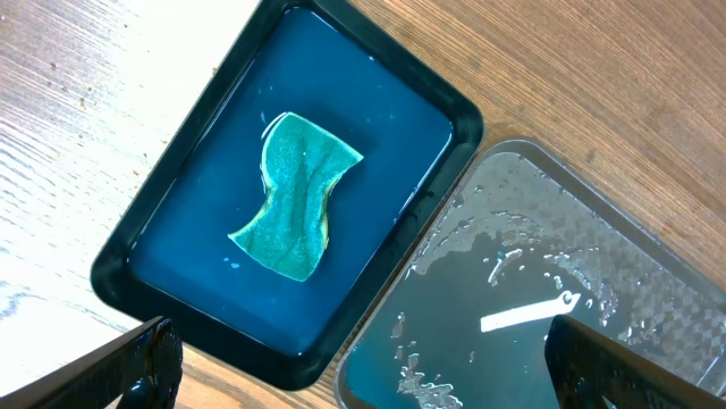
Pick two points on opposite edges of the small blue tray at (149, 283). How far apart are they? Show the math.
Physical size ~ 27.7 cm
Edge pixels: (194, 345), (392, 39)
Size in pixels = sqrt((392 - 194)**2 + (345 - 39)**2) = 364 px
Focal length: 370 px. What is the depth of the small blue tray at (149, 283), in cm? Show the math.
Distance = focal length * physical size / size in pixels = 370 * 27.7 / 364 = 28.2 cm
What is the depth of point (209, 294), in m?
0.30
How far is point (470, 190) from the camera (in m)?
0.33
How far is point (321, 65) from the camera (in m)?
0.29
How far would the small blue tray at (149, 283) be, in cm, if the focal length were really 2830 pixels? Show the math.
Distance = focal length * physical size / size in pixels = 2830 * 27.7 / 364 = 215.4 cm
